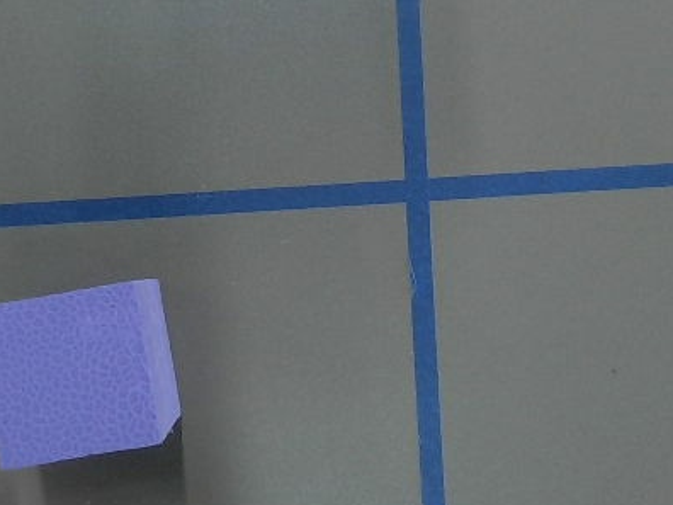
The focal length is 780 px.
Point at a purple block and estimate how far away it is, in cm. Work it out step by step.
Location: (80, 378)
Edges: (65, 292), (92, 453)
Span in pixels = √((92 - 65)² + (453 - 292)²) = 163 px
Actual span ≈ 5.9 cm
Distance = focal length · actual span / span in pixels = 780 · 5.9 / 163 = 28.2 cm
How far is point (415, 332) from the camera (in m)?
0.34
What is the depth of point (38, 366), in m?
0.29
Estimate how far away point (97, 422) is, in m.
0.29
